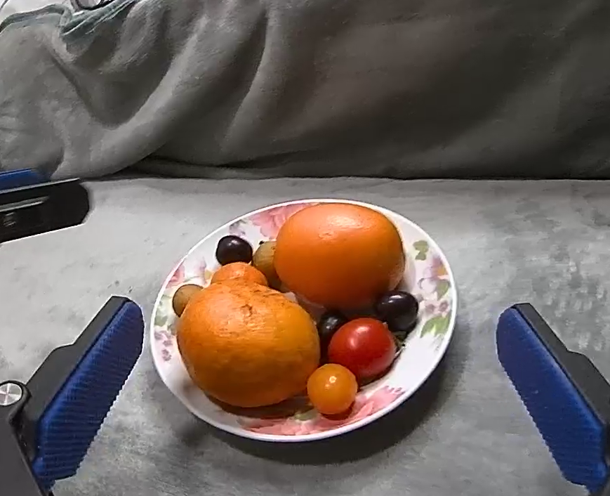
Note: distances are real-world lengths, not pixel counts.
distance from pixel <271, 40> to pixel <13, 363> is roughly 326 mm
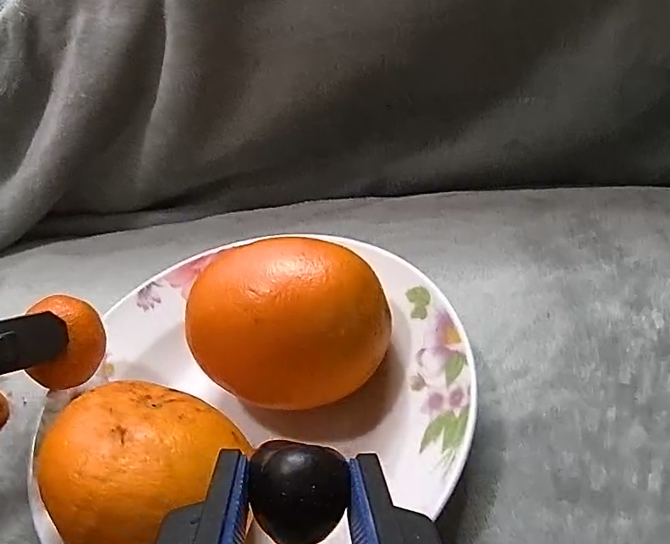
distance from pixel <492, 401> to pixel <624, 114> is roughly 179 mm
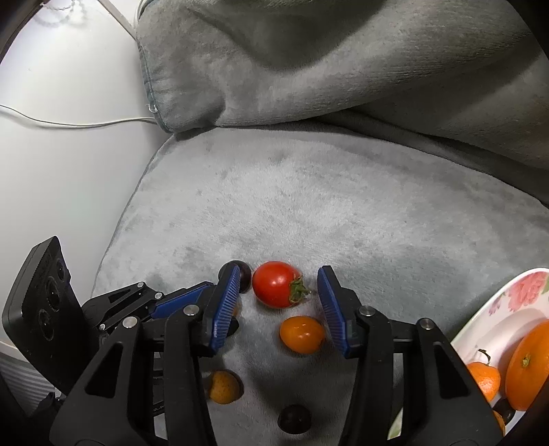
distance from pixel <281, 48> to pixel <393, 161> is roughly 127 mm
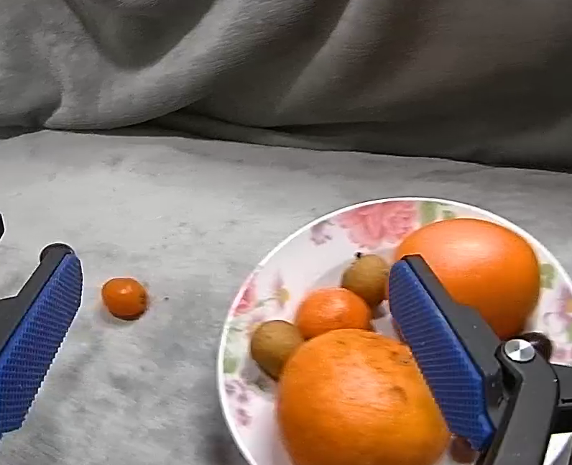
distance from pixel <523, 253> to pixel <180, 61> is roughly 268 mm
